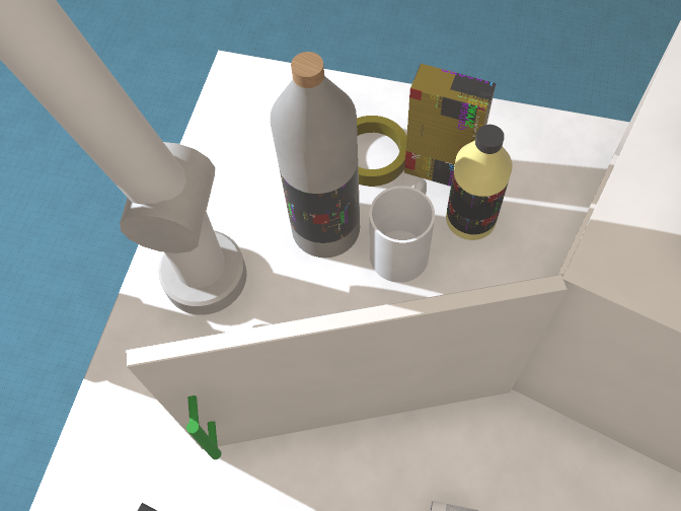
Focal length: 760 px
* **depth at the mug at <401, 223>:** 94.8 cm.
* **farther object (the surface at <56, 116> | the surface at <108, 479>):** The surface at <108, 479>.
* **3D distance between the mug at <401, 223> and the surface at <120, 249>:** 128.0 cm.
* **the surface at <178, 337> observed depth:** 91.5 cm.
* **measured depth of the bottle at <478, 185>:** 84.6 cm.
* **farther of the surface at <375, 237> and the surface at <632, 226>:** The surface at <375, 237>.
